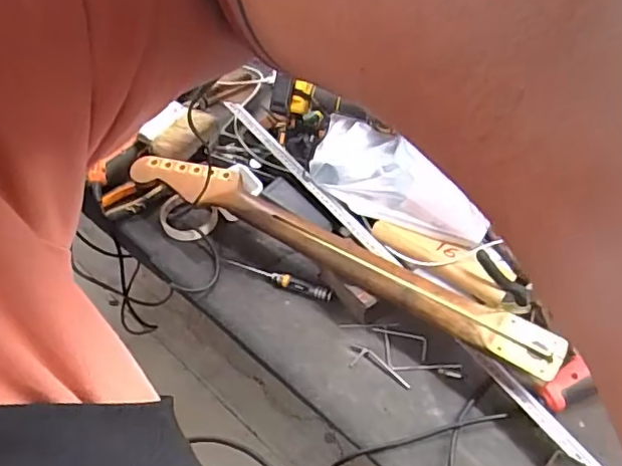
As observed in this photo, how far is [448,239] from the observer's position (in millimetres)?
802

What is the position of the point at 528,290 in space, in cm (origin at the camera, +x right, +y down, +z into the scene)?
(28.4, 7.6, 74.7)

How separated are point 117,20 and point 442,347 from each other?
0.649 meters

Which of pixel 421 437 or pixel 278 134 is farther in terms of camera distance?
pixel 278 134

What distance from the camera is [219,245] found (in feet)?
2.877

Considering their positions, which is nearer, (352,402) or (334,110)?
(352,402)

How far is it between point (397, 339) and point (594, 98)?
0.450 metres

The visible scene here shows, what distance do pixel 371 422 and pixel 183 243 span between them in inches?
15.33

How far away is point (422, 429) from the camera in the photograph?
68.8 cm

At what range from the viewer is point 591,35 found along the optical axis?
0.331 meters

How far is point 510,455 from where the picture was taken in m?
0.666

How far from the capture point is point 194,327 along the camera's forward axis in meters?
1.598

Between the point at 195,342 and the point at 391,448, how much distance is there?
100.1 cm

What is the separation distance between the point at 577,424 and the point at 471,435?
0.135 m

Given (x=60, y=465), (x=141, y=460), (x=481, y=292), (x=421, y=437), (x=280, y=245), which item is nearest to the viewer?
(x=60, y=465)

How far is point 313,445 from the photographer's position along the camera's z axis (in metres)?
1.398

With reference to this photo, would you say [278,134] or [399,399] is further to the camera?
[278,134]

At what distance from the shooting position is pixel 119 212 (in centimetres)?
90.8

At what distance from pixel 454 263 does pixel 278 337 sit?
0.849ft

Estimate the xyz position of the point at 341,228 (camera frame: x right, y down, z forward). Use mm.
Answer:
(43, -6, 824)

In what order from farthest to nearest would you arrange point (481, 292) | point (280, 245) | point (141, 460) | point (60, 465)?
point (280, 245), point (481, 292), point (141, 460), point (60, 465)

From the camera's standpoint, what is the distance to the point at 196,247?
2.899 feet

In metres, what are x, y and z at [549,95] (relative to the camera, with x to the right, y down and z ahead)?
(0.161, -0.093, 0.387)
